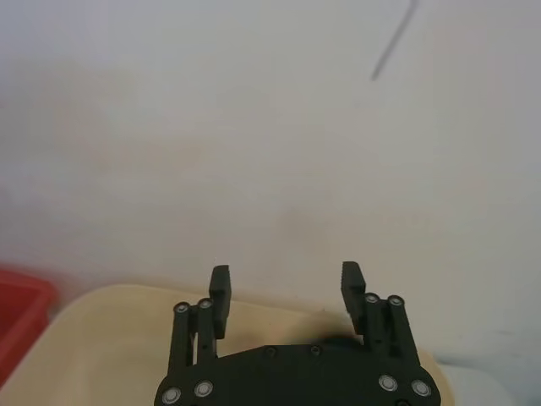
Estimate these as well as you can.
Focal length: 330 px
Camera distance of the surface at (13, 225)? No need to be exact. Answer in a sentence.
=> The camera is separated from the surface at (13, 225) by 30 centimeters.
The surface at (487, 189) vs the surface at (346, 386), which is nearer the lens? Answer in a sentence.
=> From the camera's viewpoint, the closer of the surface at (487, 189) and the surface at (346, 386) is the surface at (346, 386).
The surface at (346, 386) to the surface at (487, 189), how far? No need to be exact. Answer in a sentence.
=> Going straight from the surface at (346, 386) to the surface at (487, 189) covers 26 centimeters.
